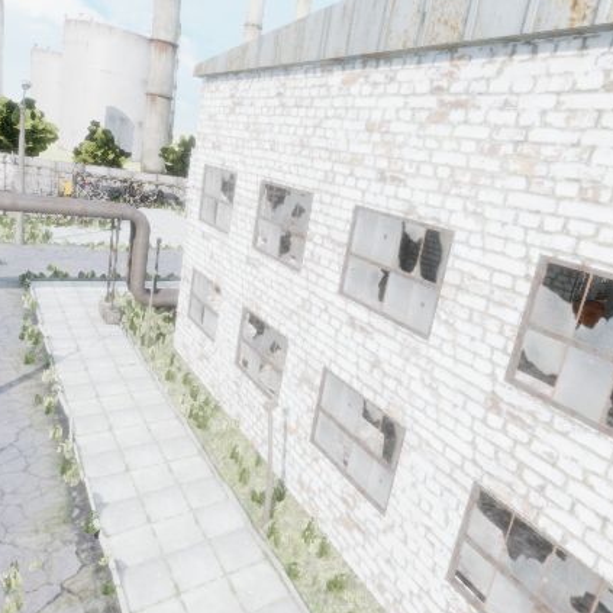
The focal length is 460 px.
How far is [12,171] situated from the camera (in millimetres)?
39704

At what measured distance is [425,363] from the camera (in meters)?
8.81

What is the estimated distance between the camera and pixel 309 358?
11969mm

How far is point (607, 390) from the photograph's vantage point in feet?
35.7

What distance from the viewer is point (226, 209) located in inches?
757

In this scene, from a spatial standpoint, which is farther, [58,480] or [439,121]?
[58,480]

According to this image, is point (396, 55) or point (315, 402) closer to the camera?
point (396, 55)

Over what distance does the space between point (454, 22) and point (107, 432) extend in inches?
535

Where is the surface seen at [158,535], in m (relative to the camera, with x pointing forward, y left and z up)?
(10.89, 3.30, -5.11)

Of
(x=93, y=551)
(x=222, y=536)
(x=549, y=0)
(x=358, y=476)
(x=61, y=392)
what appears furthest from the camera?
(x=61, y=392)

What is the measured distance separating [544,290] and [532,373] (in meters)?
6.21

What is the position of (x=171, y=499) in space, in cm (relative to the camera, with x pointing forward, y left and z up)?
(1199, 333, -476)

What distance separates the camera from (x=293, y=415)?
499 inches

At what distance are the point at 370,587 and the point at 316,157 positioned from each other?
9913mm

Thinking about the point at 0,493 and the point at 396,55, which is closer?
the point at 396,55

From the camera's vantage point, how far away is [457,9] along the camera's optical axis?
24.6ft

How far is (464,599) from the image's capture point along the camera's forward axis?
8368mm

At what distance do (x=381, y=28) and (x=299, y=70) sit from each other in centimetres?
347

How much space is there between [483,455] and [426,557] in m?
2.58

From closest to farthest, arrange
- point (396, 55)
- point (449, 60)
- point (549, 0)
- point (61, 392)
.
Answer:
point (549, 0)
point (449, 60)
point (396, 55)
point (61, 392)

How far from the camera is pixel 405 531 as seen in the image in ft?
31.0

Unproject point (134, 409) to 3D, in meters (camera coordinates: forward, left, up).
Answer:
(15.43, 5.55, -3.27)

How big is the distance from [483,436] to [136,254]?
17.6 meters
